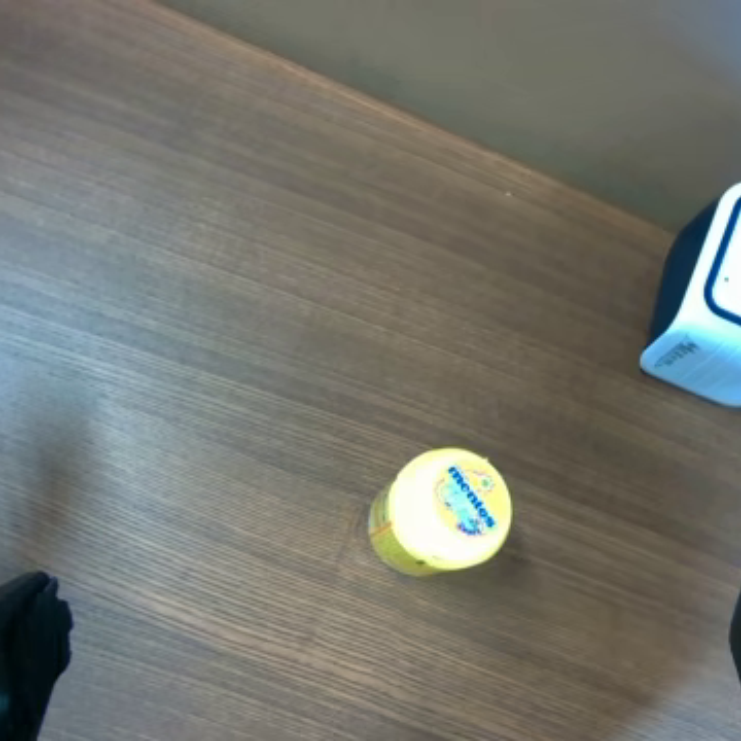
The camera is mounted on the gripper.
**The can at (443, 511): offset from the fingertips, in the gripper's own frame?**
right by 20 mm; down by 117 mm; forward by 172 mm

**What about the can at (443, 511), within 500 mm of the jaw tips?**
yes

